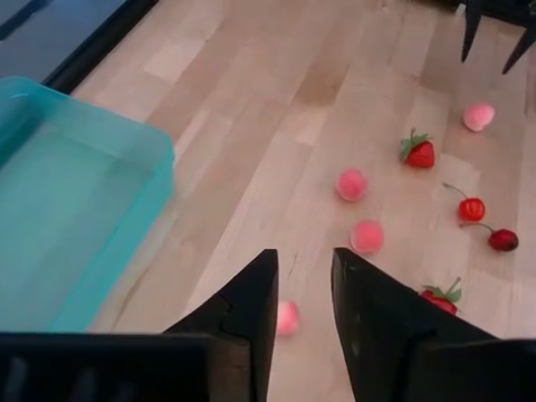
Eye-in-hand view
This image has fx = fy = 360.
The strawberry seen at (x=418, y=149) gets reached by a sideways scan starting at the image centre if the scan goes which way, left or right?
Answer: Right.
Which way should the camera pan to push the pink fruit seen at (x=351, y=185) further from the centre of the view, right or left?
Answer: Left.
